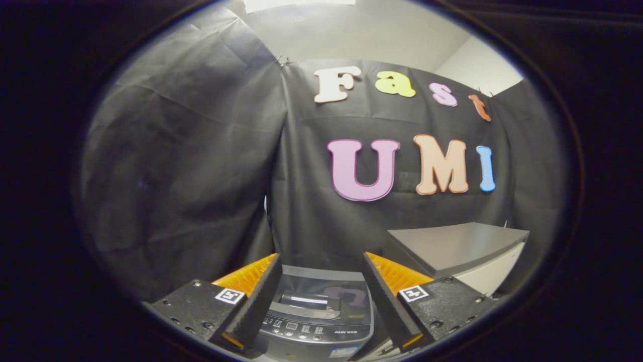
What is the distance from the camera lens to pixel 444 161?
1.841 feet

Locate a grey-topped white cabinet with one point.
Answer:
[457, 249]

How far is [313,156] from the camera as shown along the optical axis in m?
0.637

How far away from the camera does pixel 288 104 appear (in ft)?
2.179

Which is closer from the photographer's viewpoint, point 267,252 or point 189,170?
point 189,170

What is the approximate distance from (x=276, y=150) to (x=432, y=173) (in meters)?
0.649

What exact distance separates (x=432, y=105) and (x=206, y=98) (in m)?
0.926

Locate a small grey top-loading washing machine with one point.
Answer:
[321, 313]

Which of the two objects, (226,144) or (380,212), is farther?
(380,212)

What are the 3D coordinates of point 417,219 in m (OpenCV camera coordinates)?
(0.358, 0.143, 0.565)

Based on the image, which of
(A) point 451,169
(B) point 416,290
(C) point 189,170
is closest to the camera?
(B) point 416,290

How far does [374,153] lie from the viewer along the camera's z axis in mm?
604

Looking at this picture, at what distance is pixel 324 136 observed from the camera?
0.636 meters

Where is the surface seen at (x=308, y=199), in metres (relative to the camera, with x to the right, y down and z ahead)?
(-0.070, 0.052, 0.628)

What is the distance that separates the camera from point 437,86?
59.0cm

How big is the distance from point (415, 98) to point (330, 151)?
533 millimetres

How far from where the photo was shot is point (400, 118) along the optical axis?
1.970 feet

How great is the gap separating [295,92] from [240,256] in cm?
85.6

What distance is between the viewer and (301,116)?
659 millimetres
